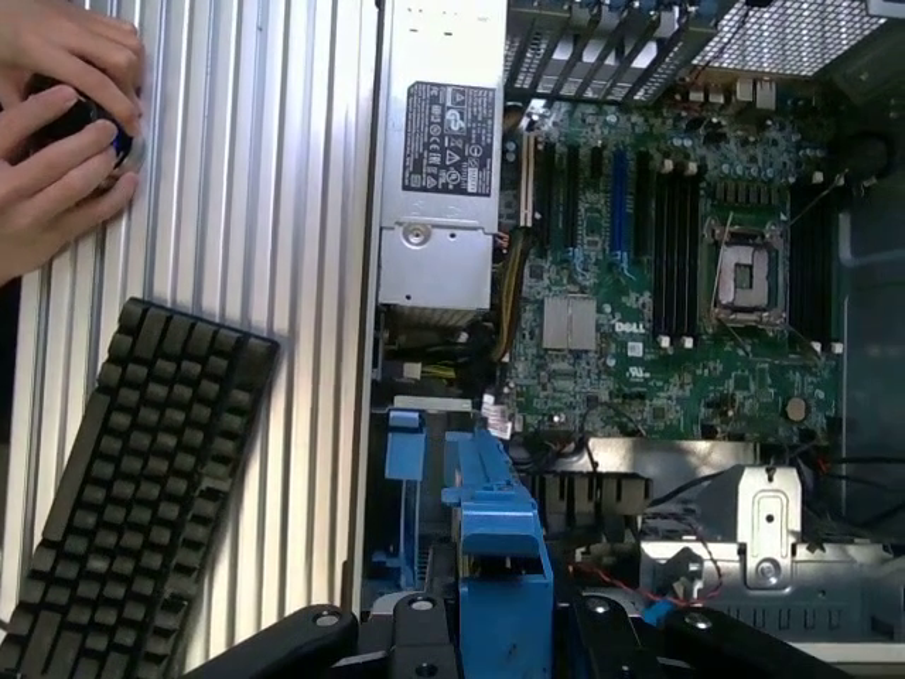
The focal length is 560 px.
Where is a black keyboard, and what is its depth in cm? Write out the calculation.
Location: (136, 495)
Opposite edges: (61, 479), (213, 533)
Size in pixels = √((213 - 61)² + (533 - 479)²) = 161 px
Physical size ≈ 12.1 cm
Distance from the camera = focal length × physical size / size in pixels = 560 × 12.1 / 161 = 42.1 cm
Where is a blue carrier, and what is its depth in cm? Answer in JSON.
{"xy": [495, 545], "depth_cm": 11.1}
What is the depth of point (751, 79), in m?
0.462
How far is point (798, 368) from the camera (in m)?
0.483
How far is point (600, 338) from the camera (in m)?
0.468
